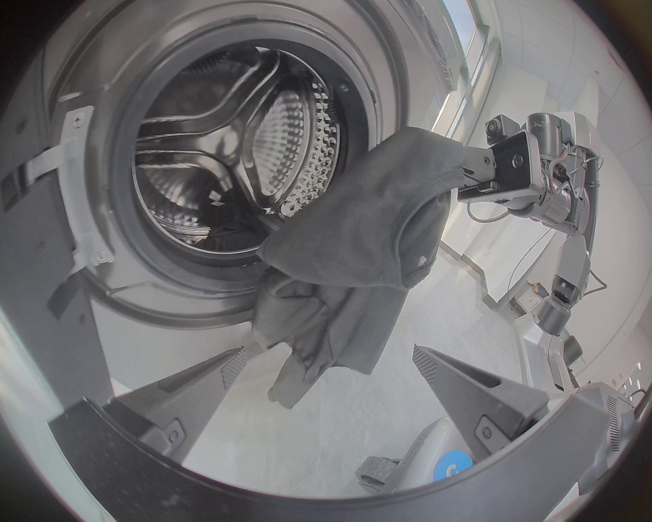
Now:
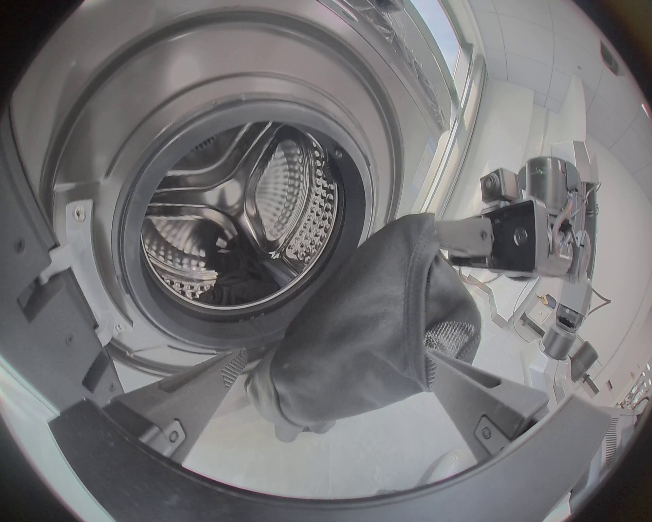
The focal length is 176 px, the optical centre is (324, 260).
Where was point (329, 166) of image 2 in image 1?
[333, 105]
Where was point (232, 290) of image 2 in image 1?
[224, 241]
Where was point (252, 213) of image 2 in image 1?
[248, 166]
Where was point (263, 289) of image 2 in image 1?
[257, 240]
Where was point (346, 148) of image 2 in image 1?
[353, 79]
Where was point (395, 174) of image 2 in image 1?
[401, 121]
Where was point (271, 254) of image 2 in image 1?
[266, 210]
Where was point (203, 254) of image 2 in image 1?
[196, 207]
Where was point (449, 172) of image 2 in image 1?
hidden
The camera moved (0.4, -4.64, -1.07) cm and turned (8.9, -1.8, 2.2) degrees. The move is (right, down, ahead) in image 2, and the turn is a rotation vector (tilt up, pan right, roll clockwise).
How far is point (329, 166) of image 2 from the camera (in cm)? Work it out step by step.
In image 1: (333, 105)
Lens distortion: too large to triangulate
Depth by eye ≈ 24.0 cm
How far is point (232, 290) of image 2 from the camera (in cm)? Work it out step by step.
In image 1: (224, 241)
Lens distortion: too large to triangulate
Depth by eye ≈ 38.9 cm
